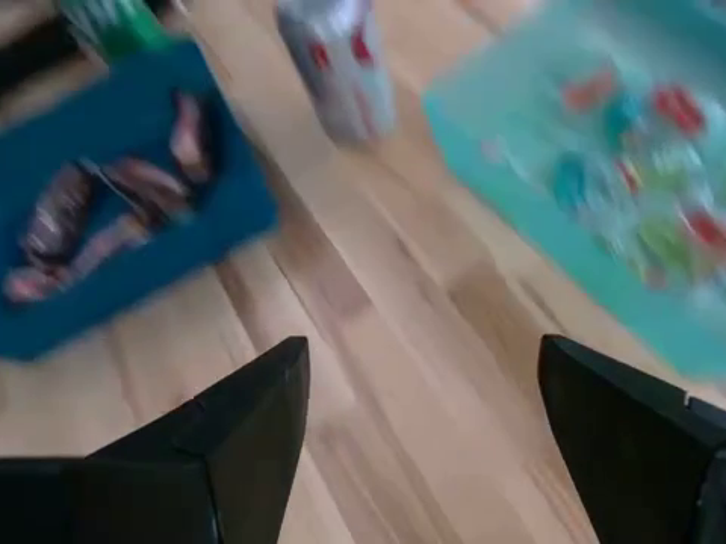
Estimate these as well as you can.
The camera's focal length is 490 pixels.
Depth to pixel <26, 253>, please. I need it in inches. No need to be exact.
The depth is 16 in.

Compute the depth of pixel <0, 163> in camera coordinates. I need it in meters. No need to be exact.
Maybe 0.43 m.

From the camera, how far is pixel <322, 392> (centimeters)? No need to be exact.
33 cm from the camera.

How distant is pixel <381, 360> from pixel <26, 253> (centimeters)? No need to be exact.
Straight line: 31 cm.

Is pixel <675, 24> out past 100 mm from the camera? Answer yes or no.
Yes.

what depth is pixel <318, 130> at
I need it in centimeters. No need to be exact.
Maybe 43 cm.

